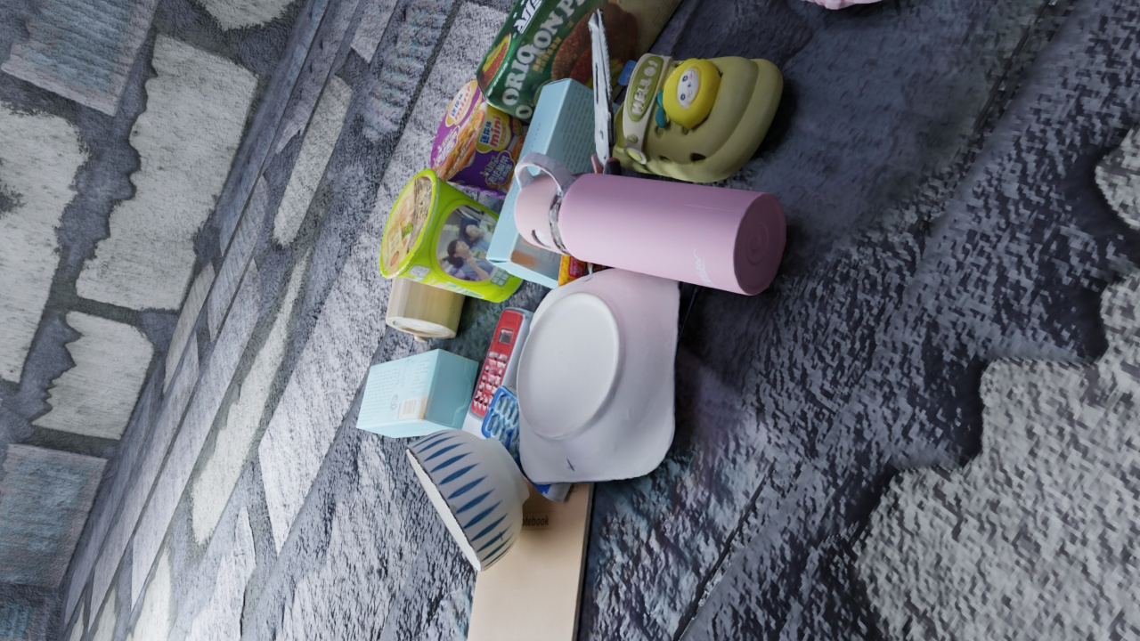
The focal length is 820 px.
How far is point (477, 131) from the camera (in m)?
0.787
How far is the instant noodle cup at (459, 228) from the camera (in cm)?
80.6
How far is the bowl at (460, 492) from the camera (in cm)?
65.7
